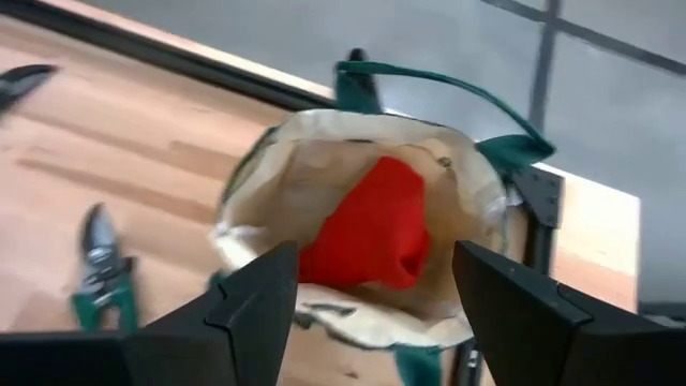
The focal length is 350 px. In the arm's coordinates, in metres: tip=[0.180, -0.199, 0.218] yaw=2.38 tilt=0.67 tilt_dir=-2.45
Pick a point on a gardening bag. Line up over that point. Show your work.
Gardening bag: pixel (313, 159)
Spot straight below the gripper: (344, 279)
Offset right in the image ≈ -0.027 m
Offset up in the image ≈ 0.096 m
Image right, in the arm's axes = (cos(yaw), sin(yaw)) = (cos(2.38), sin(2.38)) = (-0.724, 0.690)
Image up, in the arm's axes = (-sin(yaw), cos(yaw)) = (-0.690, -0.724)
Move = offset right × image right + offset up × image up = -0.027 × (-0.724, 0.690) + 0.096 × (-0.690, -0.724) = (-0.047, -0.088) m
New position = tip + move = (0.180, -0.199) + (-0.047, -0.088) = (0.133, -0.287) m
Length of the move = √((-0.047)² + (-0.088)²) = 0.100 m
Lined up already (within 0.02 m)? 0.100 ≥ 0.02, so no
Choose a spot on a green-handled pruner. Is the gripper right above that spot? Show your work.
Green-handled pruner: pixel (105, 288)
Spot straight below the gripper: (344, 279)
Offset right in the image ≈ -0.200 m
Offset up in the image ≈ -0.007 m
Image right, in the arm's axes = (cos(yaw), sin(yaw)) = (cos(2.38), sin(2.38)) = (-0.724, 0.690)
Image up, in the arm's axes = (-sin(yaw), cos(yaw)) = (-0.690, -0.724)
Move = offset right × image right + offset up × image up = -0.200 × (-0.724, 0.690) + (-0.007) × (-0.690, -0.724) = (0.150, -0.133) m
New position = tip + move = (0.180, -0.199) + (0.150, -0.133) = (0.330, -0.332) m
Length of the move = √(0.150² + (-0.133)²) = 0.200 m
Lined up (within 0.02 m)? 0.200 ≥ 0.02, so no
